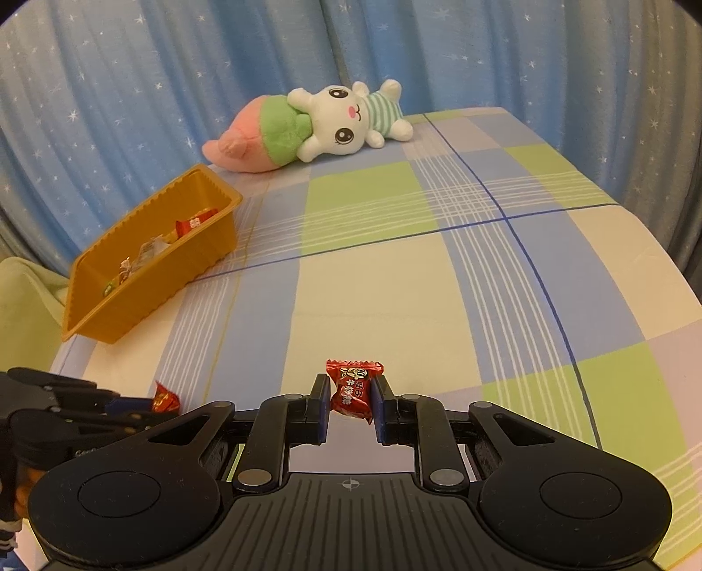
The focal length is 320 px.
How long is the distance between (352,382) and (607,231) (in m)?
0.312

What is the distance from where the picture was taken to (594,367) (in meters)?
0.184

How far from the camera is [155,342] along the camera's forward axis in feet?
1.030

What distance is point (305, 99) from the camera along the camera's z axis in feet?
1.465

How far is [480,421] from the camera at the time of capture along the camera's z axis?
78mm

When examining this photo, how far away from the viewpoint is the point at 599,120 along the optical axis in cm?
53.0

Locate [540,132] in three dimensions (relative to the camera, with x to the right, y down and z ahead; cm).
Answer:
(50.0, -45.1, 67.4)

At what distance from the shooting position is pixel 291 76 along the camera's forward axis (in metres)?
0.550

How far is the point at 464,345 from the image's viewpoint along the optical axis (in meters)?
0.230

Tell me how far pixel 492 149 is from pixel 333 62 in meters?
0.385

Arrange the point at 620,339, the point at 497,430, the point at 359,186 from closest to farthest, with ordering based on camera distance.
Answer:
the point at 497,430
the point at 620,339
the point at 359,186

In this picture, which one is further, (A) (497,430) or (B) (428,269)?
(B) (428,269)

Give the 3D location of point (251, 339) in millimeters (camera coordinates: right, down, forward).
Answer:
(-89, 32, 284)

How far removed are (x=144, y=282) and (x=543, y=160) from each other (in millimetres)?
529

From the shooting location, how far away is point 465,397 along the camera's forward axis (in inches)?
7.99

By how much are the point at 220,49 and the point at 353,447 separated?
79.3cm

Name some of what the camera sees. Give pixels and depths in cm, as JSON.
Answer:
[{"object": "plush rabbit", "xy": [342, 119], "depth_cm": 44.7}]

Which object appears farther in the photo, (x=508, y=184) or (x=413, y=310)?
(x=508, y=184)
